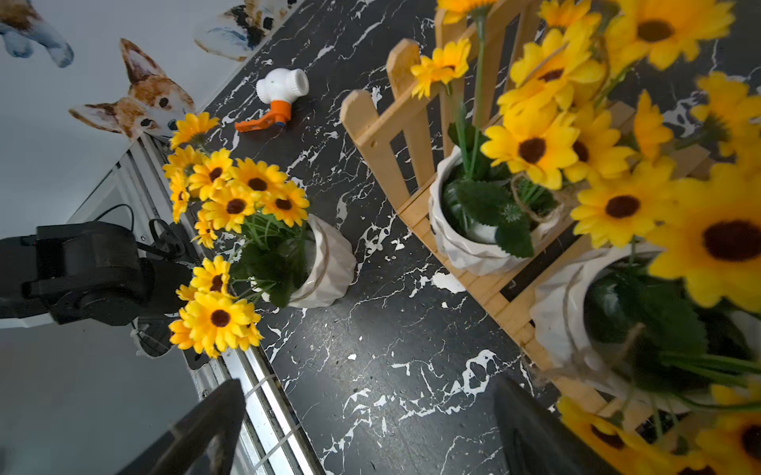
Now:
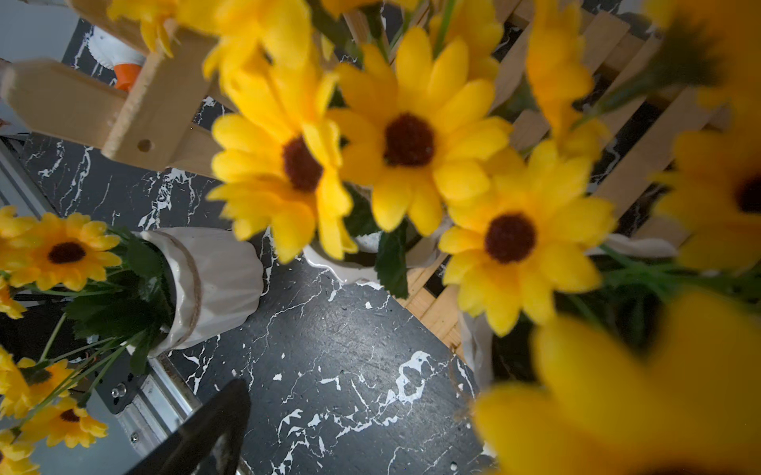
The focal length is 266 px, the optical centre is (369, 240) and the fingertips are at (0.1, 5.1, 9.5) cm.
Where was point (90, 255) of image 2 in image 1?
[294, 208]
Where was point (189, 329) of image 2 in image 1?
[313, 288]
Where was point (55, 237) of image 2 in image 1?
[279, 192]
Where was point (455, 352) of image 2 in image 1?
[523, 349]
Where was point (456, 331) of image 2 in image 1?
[525, 331]
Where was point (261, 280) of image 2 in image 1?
[353, 272]
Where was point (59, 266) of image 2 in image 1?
[280, 210]
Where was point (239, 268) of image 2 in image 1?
[346, 255]
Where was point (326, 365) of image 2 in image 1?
[400, 351]
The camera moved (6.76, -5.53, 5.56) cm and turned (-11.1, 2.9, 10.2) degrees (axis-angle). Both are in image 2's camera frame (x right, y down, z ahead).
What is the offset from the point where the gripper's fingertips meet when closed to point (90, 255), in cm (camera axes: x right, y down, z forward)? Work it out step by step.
Same point in image 1: (294, 208)
Lens distortion: small
Corrected for the turn = (294, 208) rotated by (11.1, -2.9, -10.2) degrees = (267, 169)
Parallax in x = 267 - 90 = 177 px
Pixels from centre = 267 - 369 = -102 px
Depth = (focal length · move right - pixels from centre · move ahead) / parallax = (266 · 6.76 - (-102) · 5.56) / 177 = (1798.16 - (-567.12)) / 177 = 2365.28 / 177 = 13.4 cm
Right of the camera = (x - centre x) · depth / focal length = (90 - 369) · 13.4 / 266 = -14.1 cm
Down from the camera = (y - centre y) · depth / focal length = (255 - 240) · 13.4 / 266 = 0.8 cm
From the fingertips = (right, down, depth) - fingertips = (-14.1, 0.8, 13.4) - (0.1, 5.1, 9.5) = (-14.2, -4.3, 3.9) cm
If I closed now, would that point be between the fingertips? no
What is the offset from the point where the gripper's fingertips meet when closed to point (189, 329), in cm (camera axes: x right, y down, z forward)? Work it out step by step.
Same point in image 1: (313, 288)
Lens distortion: small
Corrected for the turn = (313, 288) rotated by (11.1, -2.9, -10.2) degrees = (305, 247)
Parallax in x = 305 - 189 = 116 px
Pixels from centre = 305 - 369 = -64 px
Depth = (focal length · move right - pixels from centre · move ahead) / parallax = (266 · 6.76 - (-64) · 5.56) / 116 = (1798.16 - (-355.84)) / 116 = 2154 / 116 = 18.6 cm
Right of the camera ≈ -12.6 cm
Down from the camera ≈ 5.8 cm
From the fingertips = (right, down, depth) - fingertips = (-12.6, 5.8, 18.6) - (0.1, 5.1, 9.5) = (-12.7, 0.7, 9.1) cm
If I closed now, would that point be between the fingertips? no
